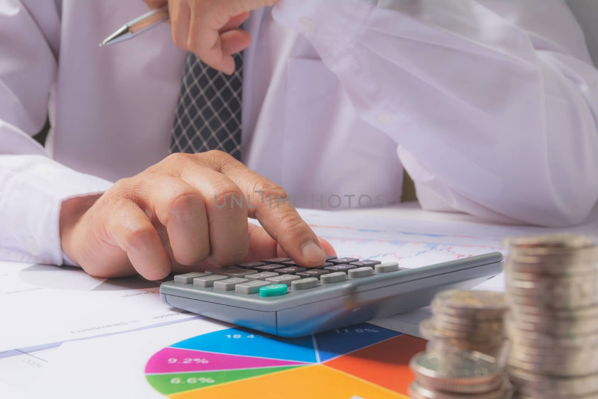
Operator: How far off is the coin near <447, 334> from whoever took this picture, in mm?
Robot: About 222 mm from the camera.
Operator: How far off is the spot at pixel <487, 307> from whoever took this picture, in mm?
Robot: About 215 mm from the camera.
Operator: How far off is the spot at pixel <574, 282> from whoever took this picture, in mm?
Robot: About 217 mm from the camera.
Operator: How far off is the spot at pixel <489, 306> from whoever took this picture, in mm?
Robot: About 216 mm from the camera.
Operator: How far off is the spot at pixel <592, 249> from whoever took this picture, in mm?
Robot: About 216 mm from the camera.
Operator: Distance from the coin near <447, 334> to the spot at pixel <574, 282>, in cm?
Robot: My estimate is 3.8 cm.
